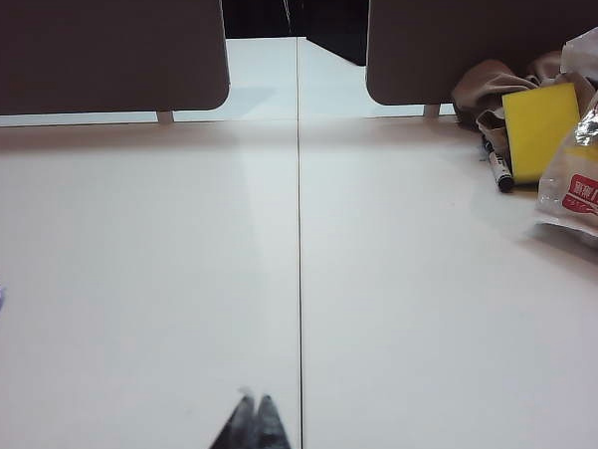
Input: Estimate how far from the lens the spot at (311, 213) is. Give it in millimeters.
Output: I'd estimate 446 mm.
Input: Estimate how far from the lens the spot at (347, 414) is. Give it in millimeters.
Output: I'd estimate 253 mm.
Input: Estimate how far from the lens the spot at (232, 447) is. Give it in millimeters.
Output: I'd estimate 80 mm.
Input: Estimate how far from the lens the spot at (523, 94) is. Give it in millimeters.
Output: I'd estimate 491 mm.
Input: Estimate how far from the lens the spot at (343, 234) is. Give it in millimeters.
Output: I'd estimate 412 mm.
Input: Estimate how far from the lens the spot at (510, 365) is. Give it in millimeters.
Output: I'd estimate 280 mm.
